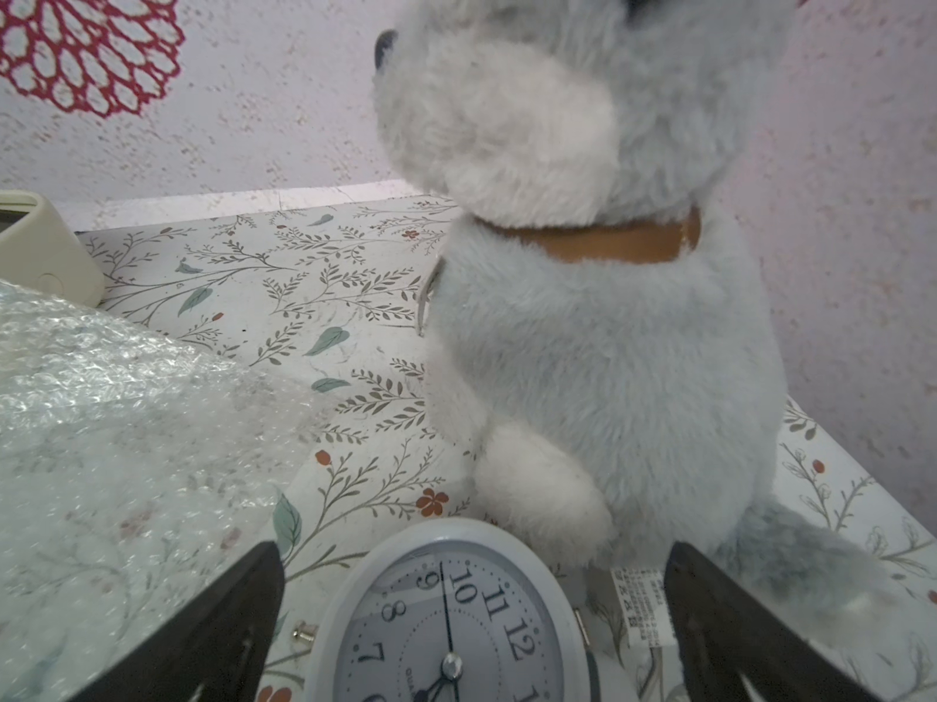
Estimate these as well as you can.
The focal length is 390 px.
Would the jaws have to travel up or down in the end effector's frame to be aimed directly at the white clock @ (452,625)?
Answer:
down
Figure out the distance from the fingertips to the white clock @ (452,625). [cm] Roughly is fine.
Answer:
5 centimetres
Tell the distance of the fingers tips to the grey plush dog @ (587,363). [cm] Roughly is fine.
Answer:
6 centimetres
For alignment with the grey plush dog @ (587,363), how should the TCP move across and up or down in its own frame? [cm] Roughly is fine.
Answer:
3 centimetres right and 3 centimetres up
